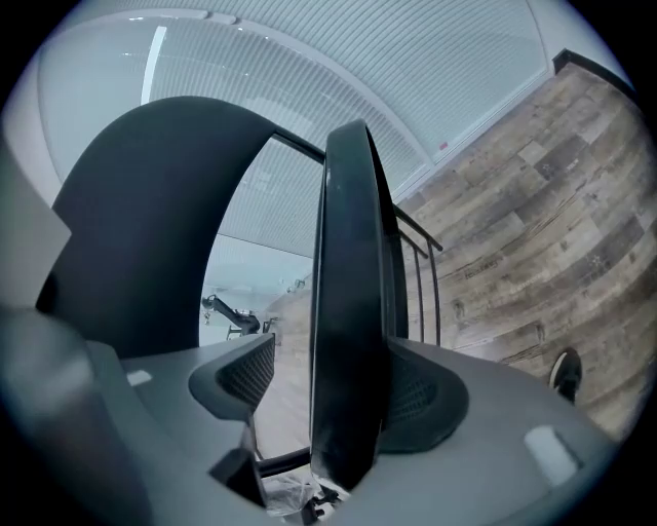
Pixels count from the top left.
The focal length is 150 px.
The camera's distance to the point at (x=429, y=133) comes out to 55.3 cm.
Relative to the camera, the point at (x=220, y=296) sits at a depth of 214.5 cm.
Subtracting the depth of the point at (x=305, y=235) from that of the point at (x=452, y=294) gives -55.7 cm.
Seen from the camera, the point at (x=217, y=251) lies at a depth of 120.2 cm.
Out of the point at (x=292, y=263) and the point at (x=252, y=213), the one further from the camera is the point at (x=292, y=263).
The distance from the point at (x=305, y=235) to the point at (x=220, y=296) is 197.3 cm.
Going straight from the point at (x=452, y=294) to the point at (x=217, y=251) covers 167.3 cm.
